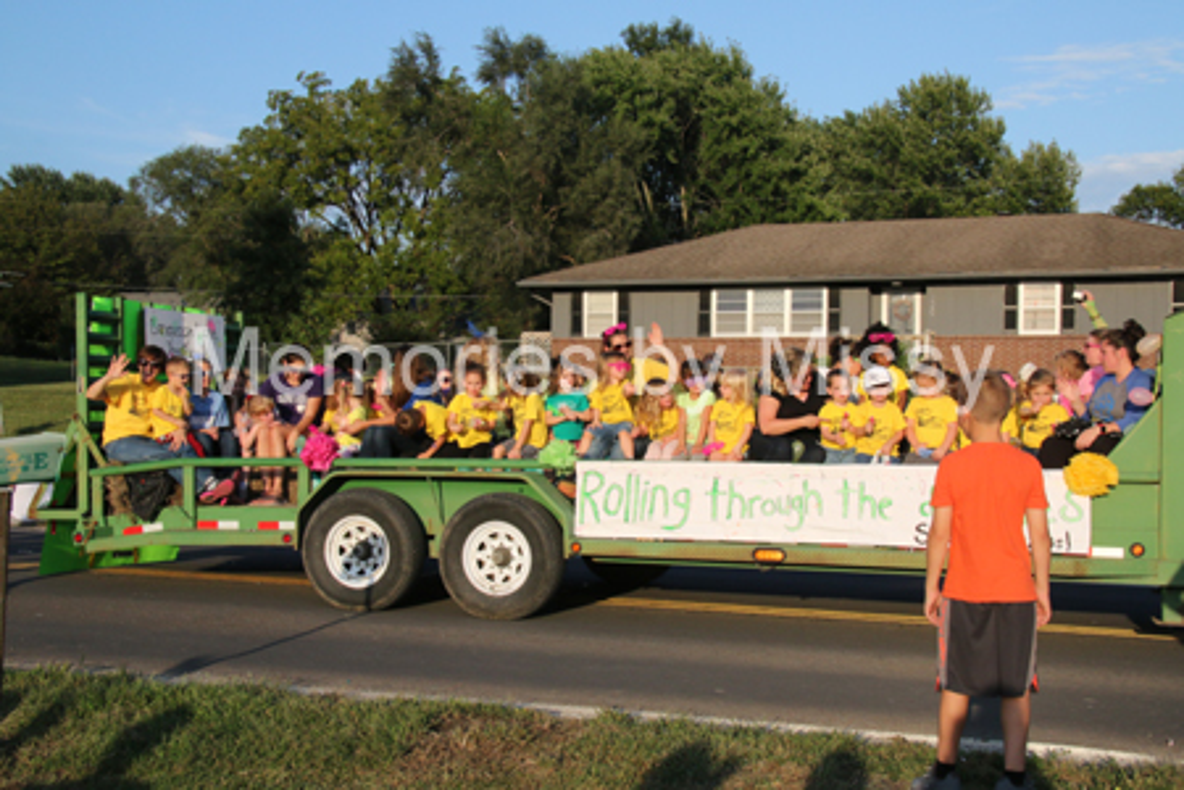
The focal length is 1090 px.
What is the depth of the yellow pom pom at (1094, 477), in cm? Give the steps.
Edges: (1064, 474), (1119, 474)
Real span ~ 34.1 cm
Span in pixels = 1119 - 1064 = 55 px
Distance = focal length * real span / span in pixels = 1090 * 34.1 / 55 = 675.8 cm
